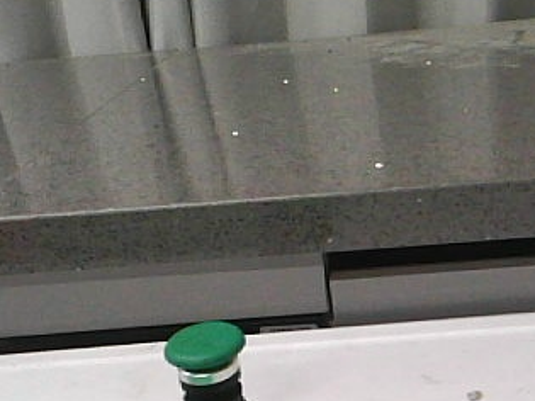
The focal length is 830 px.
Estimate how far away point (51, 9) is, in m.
1.12
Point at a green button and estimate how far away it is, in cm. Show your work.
Position in the image: (202, 349)
Edges: (167, 346), (243, 346)
Size in pixels = 243 - 167 = 76 px
Physical size ≈ 3.6 cm
Distance = focal length * physical size / size in pixels = 830 * 3.6 / 76 = 39.3 cm
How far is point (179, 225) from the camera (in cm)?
52.3
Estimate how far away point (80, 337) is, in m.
0.57
